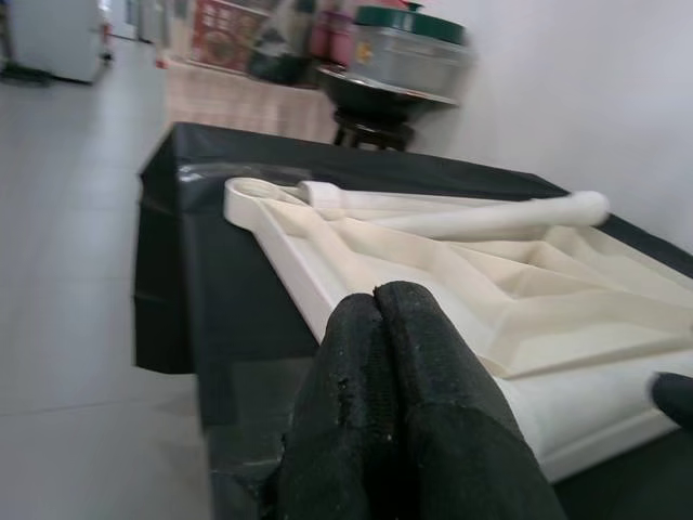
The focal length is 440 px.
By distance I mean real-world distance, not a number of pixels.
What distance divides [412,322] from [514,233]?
1.788ft

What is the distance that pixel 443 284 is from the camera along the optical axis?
43.0 cm

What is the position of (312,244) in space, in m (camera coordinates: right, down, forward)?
(-0.036, -0.017, 0.425)

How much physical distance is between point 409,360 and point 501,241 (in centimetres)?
54.0

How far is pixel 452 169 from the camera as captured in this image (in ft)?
2.81

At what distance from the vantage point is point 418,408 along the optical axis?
6.2 centimetres

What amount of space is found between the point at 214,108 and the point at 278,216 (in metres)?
1.05

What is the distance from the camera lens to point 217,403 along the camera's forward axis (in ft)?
0.88

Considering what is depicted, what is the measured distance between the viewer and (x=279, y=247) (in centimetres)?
39.8

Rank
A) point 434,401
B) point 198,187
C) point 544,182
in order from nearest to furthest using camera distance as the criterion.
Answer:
point 434,401
point 198,187
point 544,182

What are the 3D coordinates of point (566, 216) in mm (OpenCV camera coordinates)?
(301, -64, 609)

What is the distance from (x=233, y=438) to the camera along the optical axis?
24.7cm

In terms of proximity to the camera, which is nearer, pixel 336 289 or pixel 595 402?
pixel 595 402

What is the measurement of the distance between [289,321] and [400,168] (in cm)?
52.7

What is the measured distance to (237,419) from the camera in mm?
258

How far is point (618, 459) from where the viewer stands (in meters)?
0.29

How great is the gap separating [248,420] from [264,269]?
16.5 cm

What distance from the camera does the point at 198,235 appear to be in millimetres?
430

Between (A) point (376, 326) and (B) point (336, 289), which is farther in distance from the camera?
(B) point (336, 289)

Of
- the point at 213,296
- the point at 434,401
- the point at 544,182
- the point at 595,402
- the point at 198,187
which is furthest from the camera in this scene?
the point at 544,182

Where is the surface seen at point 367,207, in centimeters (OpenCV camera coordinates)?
(1.9, -6.1, 48.9)

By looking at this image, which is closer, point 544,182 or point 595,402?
point 595,402
